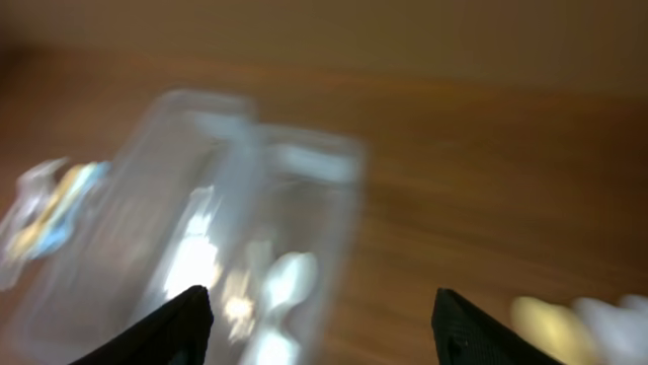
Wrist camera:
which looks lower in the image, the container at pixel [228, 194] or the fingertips The fingertips.
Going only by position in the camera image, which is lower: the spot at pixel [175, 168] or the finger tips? The finger tips.
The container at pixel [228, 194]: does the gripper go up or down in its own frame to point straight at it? Down.
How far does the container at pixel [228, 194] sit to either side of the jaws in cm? Left 13cm.
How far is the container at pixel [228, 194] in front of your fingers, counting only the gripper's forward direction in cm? 33cm.
